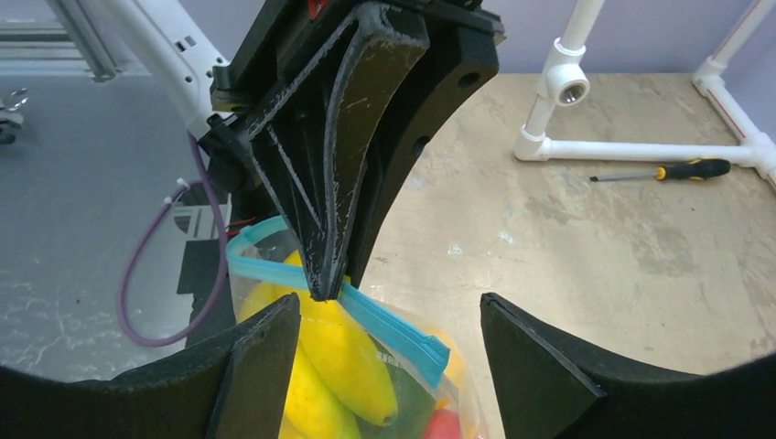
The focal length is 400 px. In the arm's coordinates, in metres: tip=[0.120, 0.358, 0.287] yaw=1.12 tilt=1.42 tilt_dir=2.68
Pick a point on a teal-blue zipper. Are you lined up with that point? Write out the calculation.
Teal-blue zipper: at (418, 347)
Spot straight below the gripper: (387, 311)
Offset right in the picture: about 0.012 m
Offset up in the picture: about -0.015 m
Picture right, in the arm's axes = (cos(yaw), sin(yaw)) = (cos(1.12), sin(1.12)) = (0.436, 0.900)
Picture up, in the arm's axes = (-sin(yaw), cos(yaw)) = (-0.900, 0.436)
Move = offset right * picture right + offset up * picture up = 0.012 * (0.436, 0.900) + (-0.015) * (-0.900, 0.436) = (0.019, 0.004) m
New position = tip + move = (0.120, 0.358) + (0.019, 0.004) = (0.139, 0.362) m
Length of the move = sqrt(0.019^2 + 0.004^2) = 0.019 m
Lined up (within 0.02 m)? 0.019 < 0.02, so yes
